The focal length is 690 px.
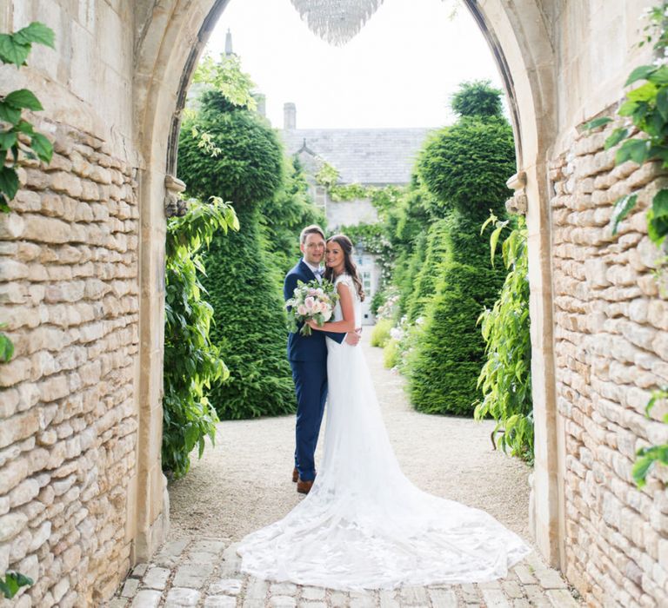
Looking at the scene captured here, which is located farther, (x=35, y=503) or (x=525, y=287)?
(x=525, y=287)

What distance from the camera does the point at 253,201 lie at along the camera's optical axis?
841 centimetres

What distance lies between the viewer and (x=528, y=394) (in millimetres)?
5238

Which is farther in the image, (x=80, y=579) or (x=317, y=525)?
(x=317, y=525)

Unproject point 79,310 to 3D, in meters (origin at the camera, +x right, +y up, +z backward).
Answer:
(-1.06, -0.03, -2.88)

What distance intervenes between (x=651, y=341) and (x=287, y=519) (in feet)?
8.65

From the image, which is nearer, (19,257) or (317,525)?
(19,257)

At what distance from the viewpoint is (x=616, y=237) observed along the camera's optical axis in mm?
2668

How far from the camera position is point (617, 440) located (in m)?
2.68

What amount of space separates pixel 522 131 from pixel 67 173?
2.48 metres

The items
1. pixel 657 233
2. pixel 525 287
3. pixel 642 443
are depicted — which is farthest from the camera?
pixel 525 287

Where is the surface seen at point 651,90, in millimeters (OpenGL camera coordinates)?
(920, 618, -1994)

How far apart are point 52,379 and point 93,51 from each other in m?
1.53

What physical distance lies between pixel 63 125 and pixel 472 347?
19.6 feet

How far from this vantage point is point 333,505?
14.3ft

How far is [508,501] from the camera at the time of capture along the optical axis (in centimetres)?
487

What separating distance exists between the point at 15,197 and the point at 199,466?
403cm

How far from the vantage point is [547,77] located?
3662 millimetres

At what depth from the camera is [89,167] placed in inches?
117

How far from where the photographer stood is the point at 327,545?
388 centimetres

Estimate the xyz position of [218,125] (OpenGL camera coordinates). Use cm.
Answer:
(-136, 212, -816)

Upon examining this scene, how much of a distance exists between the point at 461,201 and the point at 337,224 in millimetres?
14753

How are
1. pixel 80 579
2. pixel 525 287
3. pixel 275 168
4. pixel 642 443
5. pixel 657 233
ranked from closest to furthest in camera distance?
pixel 657 233 < pixel 642 443 < pixel 80 579 < pixel 525 287 < pixel 275 168
